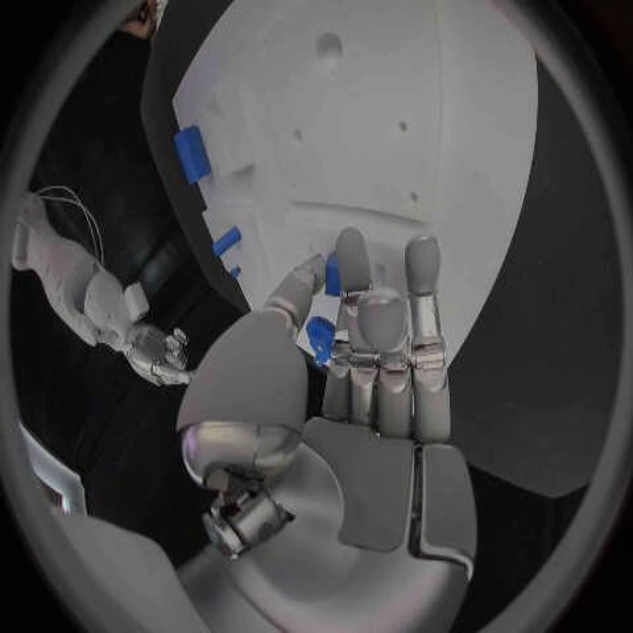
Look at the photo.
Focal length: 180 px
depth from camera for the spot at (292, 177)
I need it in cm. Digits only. 12.5
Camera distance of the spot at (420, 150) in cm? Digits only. 6.8
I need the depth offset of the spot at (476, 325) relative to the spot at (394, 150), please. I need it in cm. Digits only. 3.1
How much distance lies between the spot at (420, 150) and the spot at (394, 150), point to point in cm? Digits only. 1.4
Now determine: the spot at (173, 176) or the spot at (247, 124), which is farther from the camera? spot at (173, 176)
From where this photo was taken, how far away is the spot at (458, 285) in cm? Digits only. 9.9
